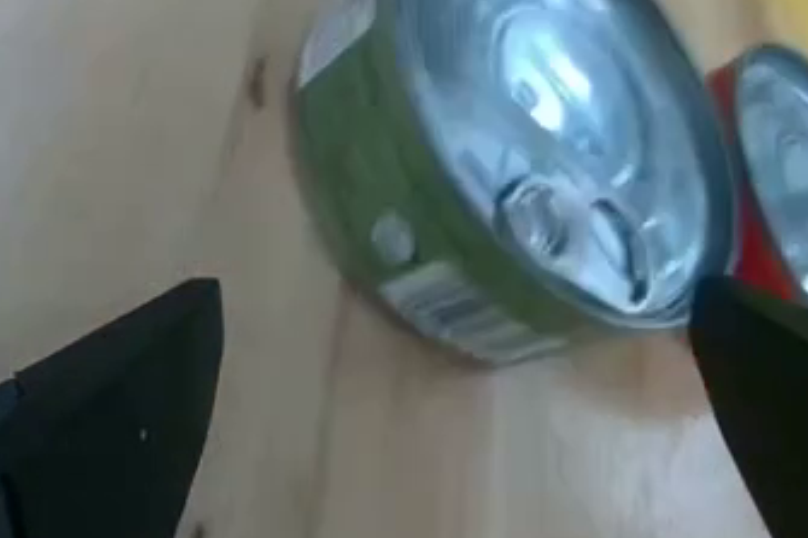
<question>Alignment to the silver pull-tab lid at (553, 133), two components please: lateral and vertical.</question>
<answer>1.6 cm to the right, then 1.4 cm up</answer>
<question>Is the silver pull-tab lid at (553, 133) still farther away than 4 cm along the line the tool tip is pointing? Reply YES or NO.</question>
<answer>NO</answer>
